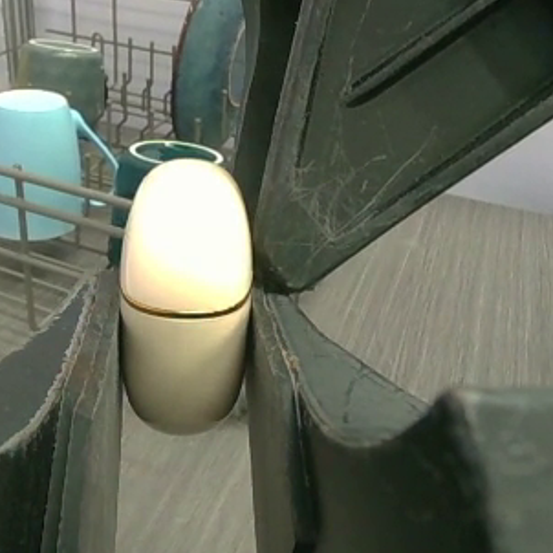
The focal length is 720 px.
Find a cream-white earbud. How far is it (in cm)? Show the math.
Location: (187, 271)
Edge pixels: (185, 160), (185, 433)
Size in the image = 433 - 160 = 273 px
Actual size ~ 4.9 cm
Depth = focal length * actual size / size in the image = 720 * 4.9 / 273 = 12.9 cm
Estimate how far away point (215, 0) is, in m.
0.624
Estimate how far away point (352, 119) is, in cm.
13.1
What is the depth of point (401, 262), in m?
0.638
